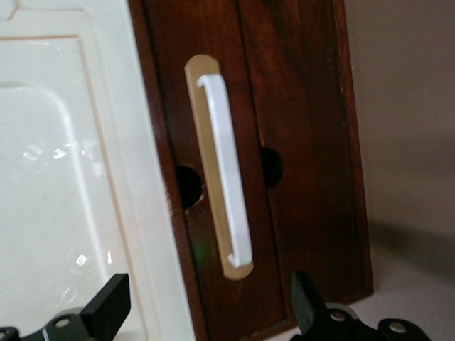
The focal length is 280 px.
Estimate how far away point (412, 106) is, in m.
0.22
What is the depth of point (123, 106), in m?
0.22
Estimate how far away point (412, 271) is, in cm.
25.5
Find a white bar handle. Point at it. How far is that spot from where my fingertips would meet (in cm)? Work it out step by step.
Where the fingertips would meet: at (209, 262), depth ≈ 16.3 cm
White bar handle: at (240, 257), depth ≈ 23.2 cm
Forward = object depth − fingertip depth = 23.2 − 16.3 = 6.9 cm
Right of the fingertips ≈ 2.1 cm
Down from the fingertips ≈ 1.8 cm
Straight-line distance = √(forward² + right² + down²) = √(6.9² + 2.1² + 1.8²) = 7.4 cm
